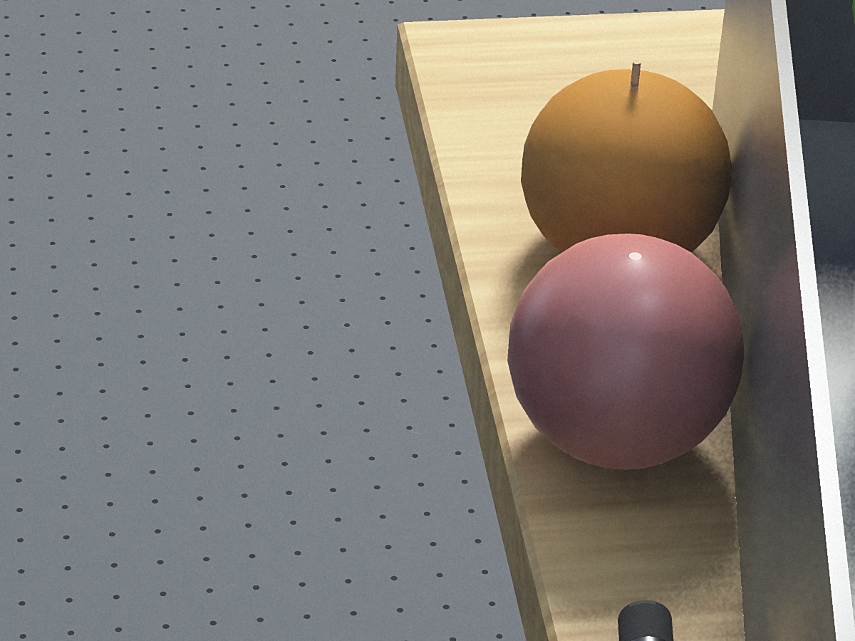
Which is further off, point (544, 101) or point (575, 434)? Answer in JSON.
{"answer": "point (544, 101)"}
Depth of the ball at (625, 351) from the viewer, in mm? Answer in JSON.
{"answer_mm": 724}
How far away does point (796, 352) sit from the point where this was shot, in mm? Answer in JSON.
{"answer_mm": 639}
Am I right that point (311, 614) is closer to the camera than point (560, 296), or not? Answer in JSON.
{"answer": false}
